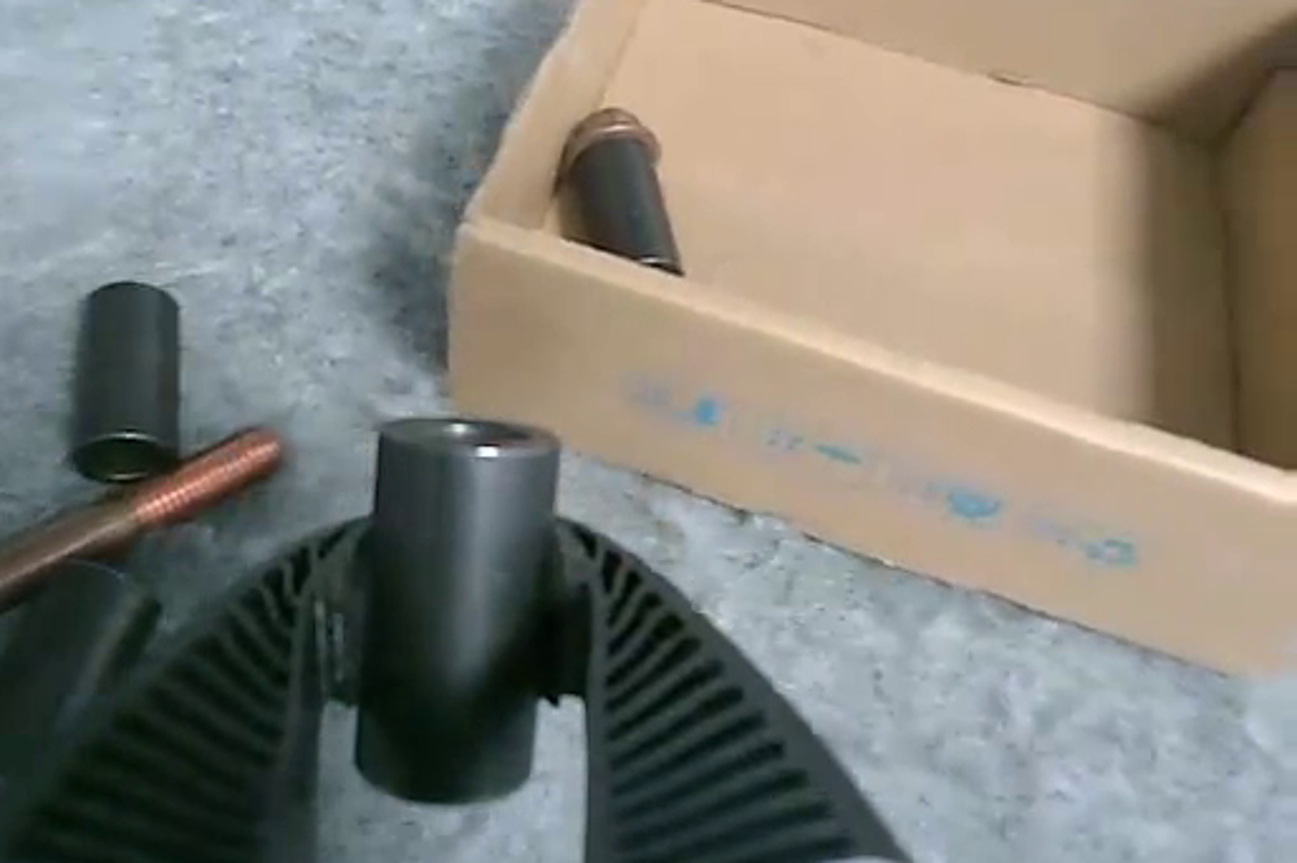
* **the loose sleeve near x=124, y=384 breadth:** 1.7 cm
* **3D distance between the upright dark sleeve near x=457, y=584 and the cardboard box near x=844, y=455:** 8.7 cm
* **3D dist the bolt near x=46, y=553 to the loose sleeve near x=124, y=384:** 3.0 cm
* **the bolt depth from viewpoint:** 18.0 cm
